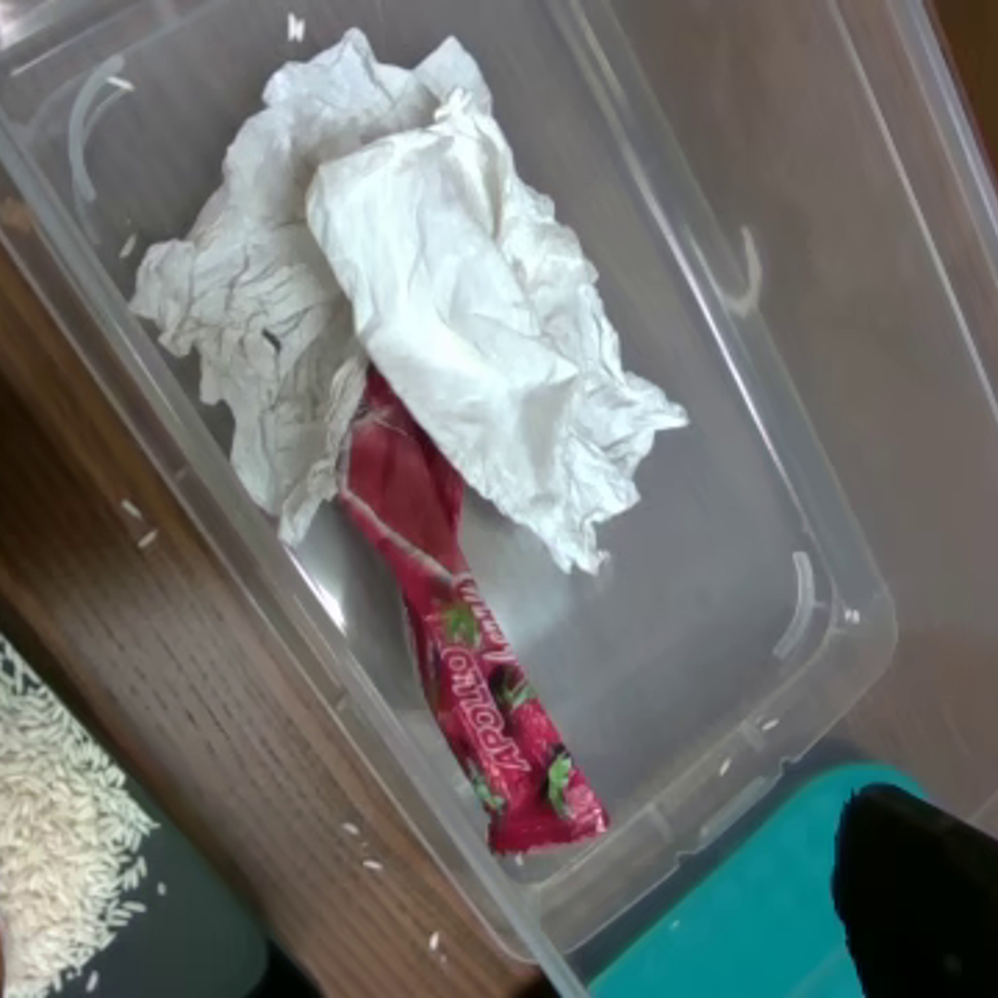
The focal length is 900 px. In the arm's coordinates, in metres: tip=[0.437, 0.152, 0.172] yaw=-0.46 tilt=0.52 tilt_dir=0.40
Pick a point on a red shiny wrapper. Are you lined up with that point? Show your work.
Red shiny wrapper: pixel (403, 483)
Spot straight below the gripper: (202, 578)
Gap right in the image ≈ 0.050 m
Gap up in the image ≈ 0.027 m
Image right, in the arm's axes = (cos(yaw), sin(yaw)) = (cos(-0.46), sin(-0.46)) = (0.896, -0.444)
Image up, in the arm's axes = (-sin(yaw), cos(yaw)) = (0.444, 0.896)
Move = gap right × image right + gap up × image up = 0.050 × (0.896, -0.444) + 0.027 × (0.444, 0.896) = (0.057, 0.002) m
Goal = tip + move = (0.437, 0.152) + (0.057, 0.002) = (0.494, 0.154) m
Distance to move = √(0.057² + 0.002²) = 0.057 m
Lined up (within 0.02 m)? 0.057 ≥ 0.02, so no
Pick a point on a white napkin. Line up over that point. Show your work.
White napkin: pixel (372, 250)
Spot straight below the gripper: (202, 578)
Gap right in the image ≈ 0.036 m
Gap up in the image ≈ 0.085 m
Image right, in the arm's axes = (cos(yaw), sin(yaw)) = (cos(-0.46), sin(-0.46)) = (0.896, -0.444)
Image up, in the arm's axes = (-sin(yaw), cos(yaw)) = (0.444, 0.896)
Move = gap right × image right + gap up × image up = 0.036 × (0.896, -0.444) + 0.085 × (0.444, 0.896) = (0.070, 0.060) m
Goal = tip + move = (0.437, 0.152) + (0.070, 0.060) = (0.507, 0.212) m
Distance to move = √(0.070² + 0.060²) = 0.092 m
Already lined up (within 0.02 m)? 0.092 ≥ 0.02, so no
